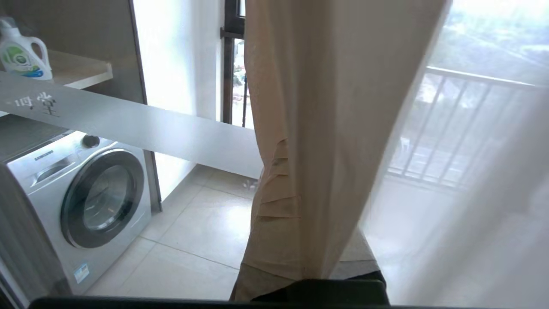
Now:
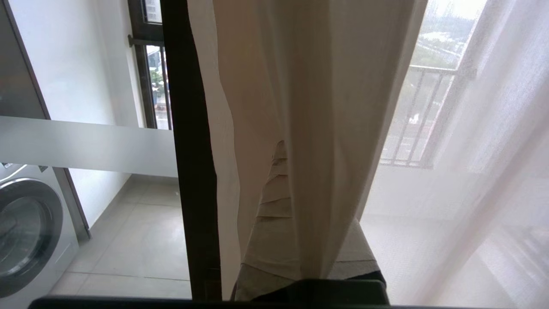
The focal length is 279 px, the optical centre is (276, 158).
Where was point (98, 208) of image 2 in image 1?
[171, 184]
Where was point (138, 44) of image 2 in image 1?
[227, 36]
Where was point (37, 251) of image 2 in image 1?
[121, 214]
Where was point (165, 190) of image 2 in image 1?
[229, 178]
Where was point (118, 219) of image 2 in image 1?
[186, 198]
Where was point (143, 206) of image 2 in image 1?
[209, 190]
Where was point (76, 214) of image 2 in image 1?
[153, 187]
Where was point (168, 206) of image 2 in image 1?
[231, 194]
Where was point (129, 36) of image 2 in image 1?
[221, 28]
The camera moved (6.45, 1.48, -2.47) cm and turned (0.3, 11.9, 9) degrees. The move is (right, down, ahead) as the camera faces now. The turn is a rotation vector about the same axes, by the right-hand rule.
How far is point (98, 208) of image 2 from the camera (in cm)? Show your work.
Match in image 1: (171, 184)
Lens distortion: small
With the camera's turn undone = (171, 184) rotated by (-0.3, -11.9, -9) degrees = (105, 211)
Parallax in x = 105 - 98 = 7 px, too small to triangulate
Estimated depth: about 171.8 cm
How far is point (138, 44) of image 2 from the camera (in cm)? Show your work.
Match in image 1: (227, 36)
Lens distortion: small
With the camera's turn undone = (227, 36) rotated by (-0.3, -11.9, -9) degrees = (144, 44)
Parallax in x = 144 - 138 = 6 px, too small to triangulate
Estimated depth: about 176.2 cm
